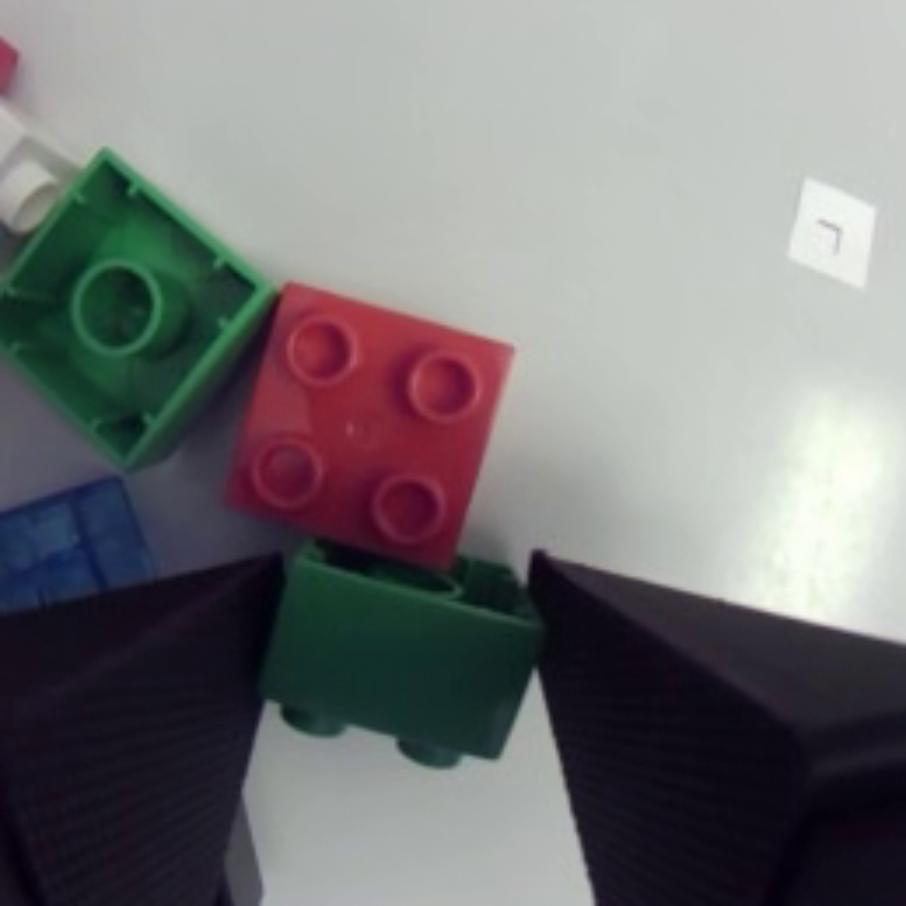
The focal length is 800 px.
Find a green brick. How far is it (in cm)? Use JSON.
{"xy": [397, 652], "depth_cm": 11.3}
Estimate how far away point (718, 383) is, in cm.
12.2
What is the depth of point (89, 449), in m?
0.121
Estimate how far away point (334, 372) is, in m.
0.102
